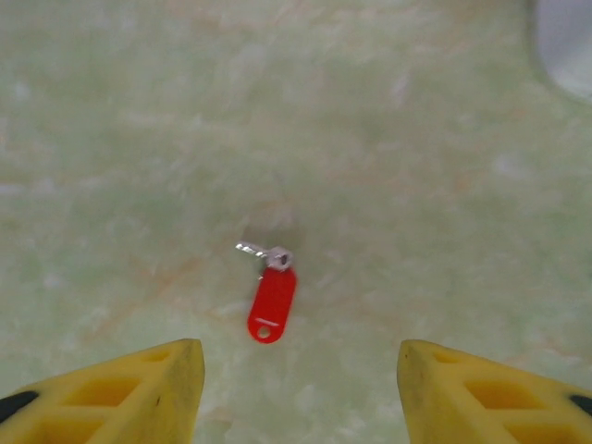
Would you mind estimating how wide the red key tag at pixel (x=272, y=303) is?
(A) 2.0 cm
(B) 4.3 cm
A
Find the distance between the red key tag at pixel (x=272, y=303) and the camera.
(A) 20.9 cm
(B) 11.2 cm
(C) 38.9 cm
A
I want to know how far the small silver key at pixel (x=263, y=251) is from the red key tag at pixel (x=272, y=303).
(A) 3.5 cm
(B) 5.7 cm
A
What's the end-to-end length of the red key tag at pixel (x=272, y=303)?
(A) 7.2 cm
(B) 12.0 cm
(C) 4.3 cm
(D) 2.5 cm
C
